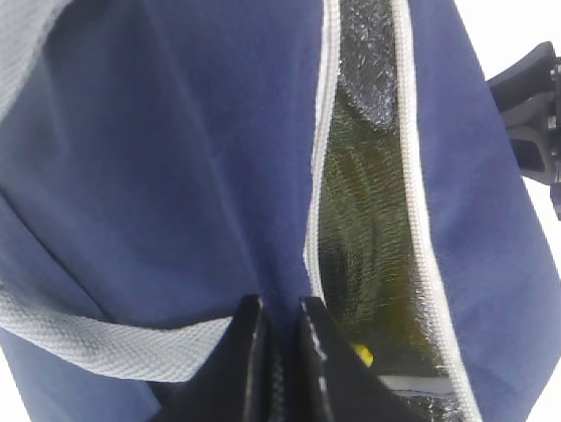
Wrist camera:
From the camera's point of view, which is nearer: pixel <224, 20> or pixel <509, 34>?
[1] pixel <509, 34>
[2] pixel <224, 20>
2
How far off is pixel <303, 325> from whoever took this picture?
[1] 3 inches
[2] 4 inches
2
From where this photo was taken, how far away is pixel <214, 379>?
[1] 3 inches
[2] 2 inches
1
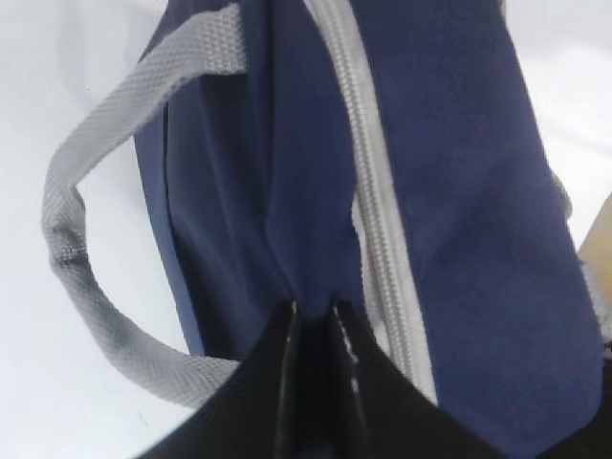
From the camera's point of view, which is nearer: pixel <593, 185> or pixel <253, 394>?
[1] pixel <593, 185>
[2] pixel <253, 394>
2
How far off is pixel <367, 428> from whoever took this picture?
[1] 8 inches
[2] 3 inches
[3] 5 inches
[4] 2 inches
2
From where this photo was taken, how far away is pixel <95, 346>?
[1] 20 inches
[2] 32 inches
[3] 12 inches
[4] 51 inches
3
